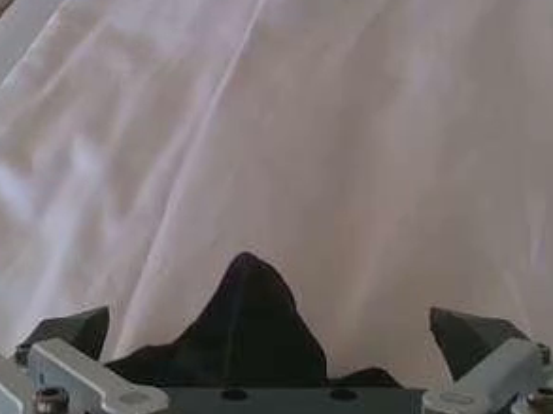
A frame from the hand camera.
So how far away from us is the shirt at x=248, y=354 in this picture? 27.1 centimeters
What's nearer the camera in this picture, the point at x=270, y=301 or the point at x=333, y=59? the point at x=270, y=301
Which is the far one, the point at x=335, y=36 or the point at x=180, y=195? the point at x=335, y=36
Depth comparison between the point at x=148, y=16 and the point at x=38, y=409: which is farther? the point at x=148, y=16
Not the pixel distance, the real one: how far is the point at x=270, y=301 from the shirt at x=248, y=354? 3.3 centimeters
